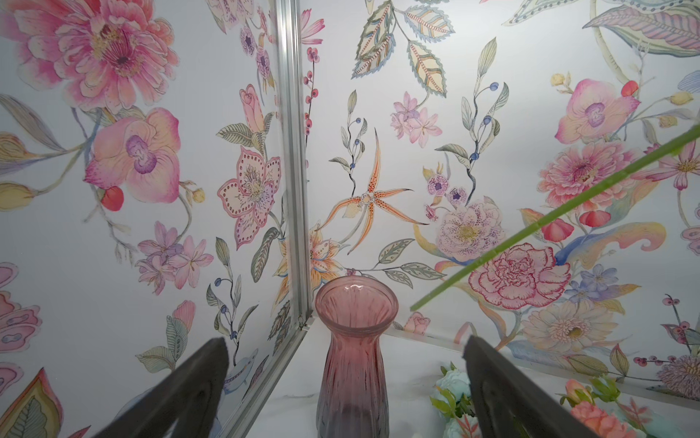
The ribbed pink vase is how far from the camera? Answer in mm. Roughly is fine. about 328 mm
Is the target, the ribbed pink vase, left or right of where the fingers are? right
